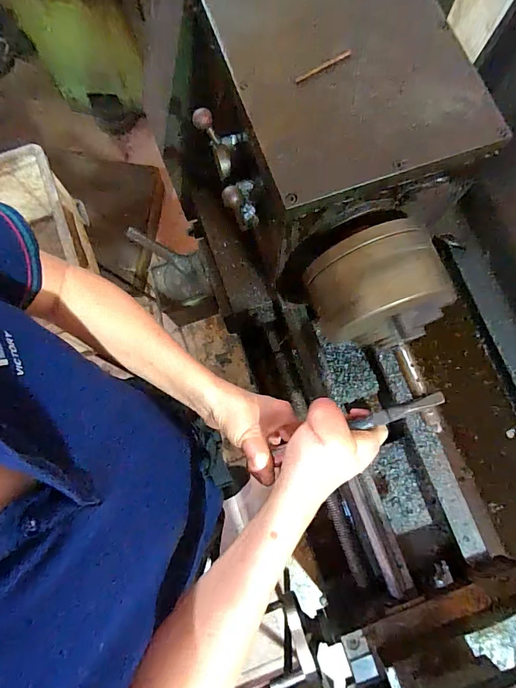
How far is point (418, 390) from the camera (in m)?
0.349
